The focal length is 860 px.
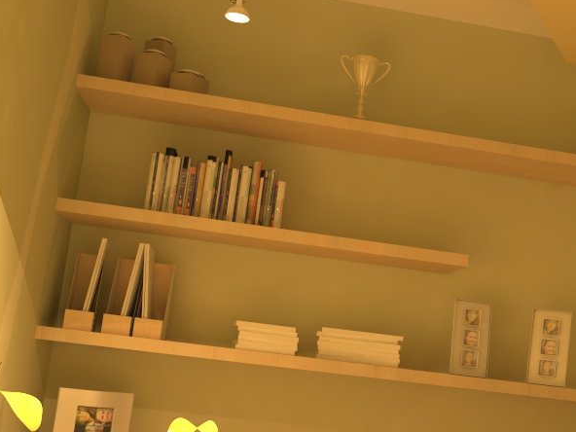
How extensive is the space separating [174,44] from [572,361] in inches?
73.2

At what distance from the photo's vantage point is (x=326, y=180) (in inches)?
124

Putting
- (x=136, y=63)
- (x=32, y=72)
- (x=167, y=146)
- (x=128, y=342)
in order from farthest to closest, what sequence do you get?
1. (x=167, y=146)
2. (x=136, y=63)
3. (x=128, y=342)
4. (x=32, y=72)

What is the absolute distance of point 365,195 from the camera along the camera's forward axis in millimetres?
3146

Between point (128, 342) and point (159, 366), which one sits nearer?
point (128, 342)

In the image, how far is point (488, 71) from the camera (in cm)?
325

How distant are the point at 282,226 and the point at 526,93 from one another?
1066 mm

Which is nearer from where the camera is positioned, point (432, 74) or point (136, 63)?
point (136, 63)

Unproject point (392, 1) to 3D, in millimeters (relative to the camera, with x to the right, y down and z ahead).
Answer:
(395, -805, 3264)

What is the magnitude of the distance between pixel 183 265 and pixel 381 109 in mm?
920

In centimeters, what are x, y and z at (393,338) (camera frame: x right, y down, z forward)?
(35, 40, 282)

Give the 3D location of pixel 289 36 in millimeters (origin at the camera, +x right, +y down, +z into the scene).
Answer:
(8, -657, 3215)

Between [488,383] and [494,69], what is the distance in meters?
1.22

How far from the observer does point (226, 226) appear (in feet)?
9.15

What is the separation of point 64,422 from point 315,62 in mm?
1522

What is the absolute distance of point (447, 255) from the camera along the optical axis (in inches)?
111

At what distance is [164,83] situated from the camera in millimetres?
2928

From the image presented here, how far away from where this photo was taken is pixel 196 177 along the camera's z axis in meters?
2.89

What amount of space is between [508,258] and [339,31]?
105 cm

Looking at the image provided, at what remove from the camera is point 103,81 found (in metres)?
2.83

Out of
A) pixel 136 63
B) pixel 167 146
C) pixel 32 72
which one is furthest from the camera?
pixel 167 146

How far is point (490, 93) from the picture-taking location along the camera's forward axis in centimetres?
324
